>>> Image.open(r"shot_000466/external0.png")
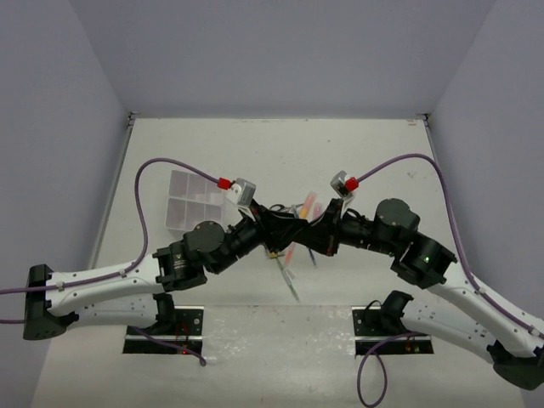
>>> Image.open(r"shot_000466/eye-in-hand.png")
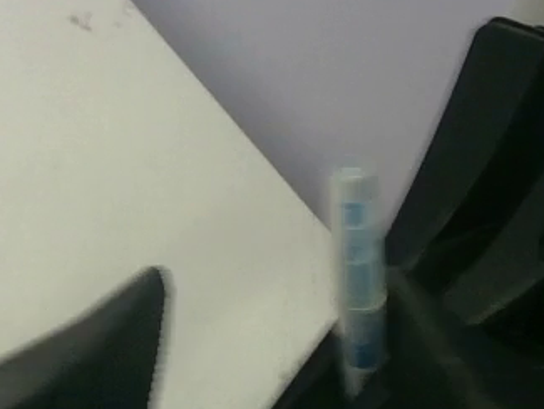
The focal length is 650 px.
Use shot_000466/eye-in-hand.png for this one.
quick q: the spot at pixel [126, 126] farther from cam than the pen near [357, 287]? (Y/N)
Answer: Y
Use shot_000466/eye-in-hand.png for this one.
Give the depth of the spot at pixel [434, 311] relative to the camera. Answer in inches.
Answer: 4.6
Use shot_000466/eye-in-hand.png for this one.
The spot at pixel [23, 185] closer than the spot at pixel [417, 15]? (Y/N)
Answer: Y
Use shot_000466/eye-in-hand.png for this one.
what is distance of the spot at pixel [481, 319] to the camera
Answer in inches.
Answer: 5.7
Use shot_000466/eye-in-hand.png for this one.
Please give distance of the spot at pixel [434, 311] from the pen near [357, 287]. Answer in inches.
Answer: 0.9
